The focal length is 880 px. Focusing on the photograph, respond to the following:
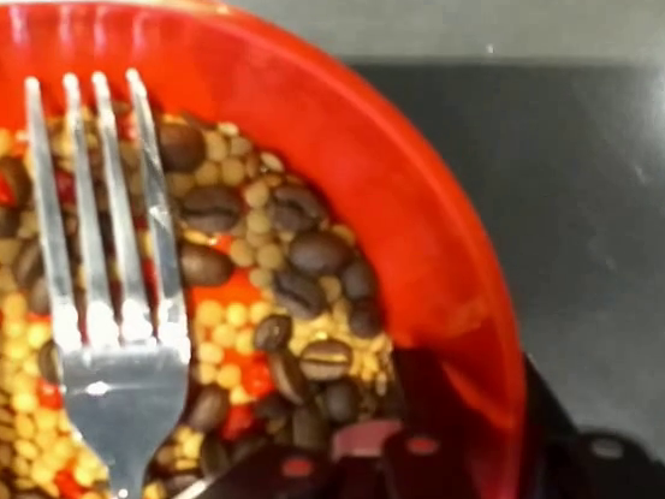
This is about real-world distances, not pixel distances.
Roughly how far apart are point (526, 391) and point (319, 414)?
0.045 meters

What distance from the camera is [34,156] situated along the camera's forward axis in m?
0.155

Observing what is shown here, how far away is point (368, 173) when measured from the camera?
15.4cm

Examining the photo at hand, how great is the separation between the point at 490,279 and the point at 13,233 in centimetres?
8.8

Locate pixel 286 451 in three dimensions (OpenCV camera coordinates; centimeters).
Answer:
(-0.6, 2.8, 12.0)

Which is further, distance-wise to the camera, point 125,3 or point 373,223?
point 373,223

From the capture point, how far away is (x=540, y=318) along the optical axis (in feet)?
0.631

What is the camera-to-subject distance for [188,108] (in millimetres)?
162

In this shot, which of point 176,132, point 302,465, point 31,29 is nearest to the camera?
point 302,465

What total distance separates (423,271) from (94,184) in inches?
2.44

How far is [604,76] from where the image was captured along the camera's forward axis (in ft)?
0.606

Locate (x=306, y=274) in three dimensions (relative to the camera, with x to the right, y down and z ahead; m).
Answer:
(-0.005, 0.005, 0.170)

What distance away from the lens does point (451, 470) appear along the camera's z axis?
12.0 cm

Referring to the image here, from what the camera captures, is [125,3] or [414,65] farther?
[414,65]

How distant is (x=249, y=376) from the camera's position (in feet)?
0.567

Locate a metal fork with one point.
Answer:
(128, 382)

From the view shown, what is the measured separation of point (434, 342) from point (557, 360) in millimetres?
46

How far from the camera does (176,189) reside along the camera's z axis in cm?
16.5
